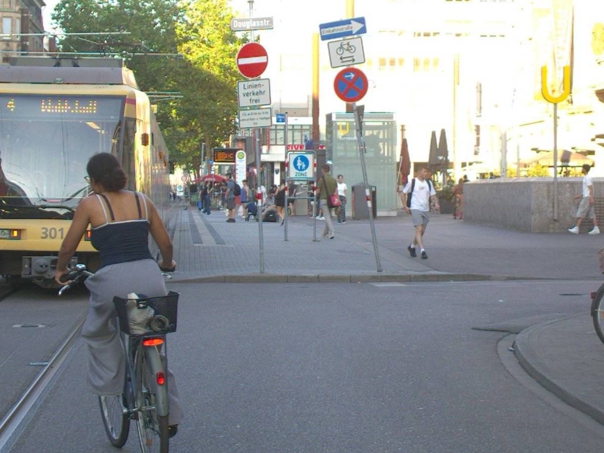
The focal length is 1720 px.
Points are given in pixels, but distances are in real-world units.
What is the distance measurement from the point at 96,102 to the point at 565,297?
7123 mm

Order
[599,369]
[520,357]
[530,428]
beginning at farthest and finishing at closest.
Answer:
[520,357]
[599,369]
[530,428]

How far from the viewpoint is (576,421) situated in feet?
38.8

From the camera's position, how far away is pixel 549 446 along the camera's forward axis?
10465 mm

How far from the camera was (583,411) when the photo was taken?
12.4 metres

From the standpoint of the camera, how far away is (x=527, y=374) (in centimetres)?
1473

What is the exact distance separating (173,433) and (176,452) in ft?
0.35

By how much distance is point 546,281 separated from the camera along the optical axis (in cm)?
2880

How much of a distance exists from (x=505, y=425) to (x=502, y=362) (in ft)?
13.8

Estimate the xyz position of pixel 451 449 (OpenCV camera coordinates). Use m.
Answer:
(0.90, 1.33, 10.36)

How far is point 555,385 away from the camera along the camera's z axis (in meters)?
13.8

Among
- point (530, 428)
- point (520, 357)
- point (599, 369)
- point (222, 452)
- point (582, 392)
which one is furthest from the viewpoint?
point (520, 357)

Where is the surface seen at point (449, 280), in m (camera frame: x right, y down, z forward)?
(2.39, 0.86, 27.97)

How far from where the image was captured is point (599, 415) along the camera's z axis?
1205 cm

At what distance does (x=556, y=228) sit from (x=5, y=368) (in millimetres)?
33327

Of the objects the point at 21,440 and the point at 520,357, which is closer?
the point at 21,440

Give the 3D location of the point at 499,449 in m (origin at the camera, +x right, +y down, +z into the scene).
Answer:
(1.19, 1.34, 10.43)

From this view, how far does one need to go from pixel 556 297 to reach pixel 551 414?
12.4 meters

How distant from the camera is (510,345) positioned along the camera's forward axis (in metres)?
17.4

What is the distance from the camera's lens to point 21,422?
37.2ft

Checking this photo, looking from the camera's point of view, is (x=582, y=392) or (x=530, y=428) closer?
(x=530, y=428)

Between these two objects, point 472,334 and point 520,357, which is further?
point 472,334

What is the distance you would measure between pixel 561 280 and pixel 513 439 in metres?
18.0
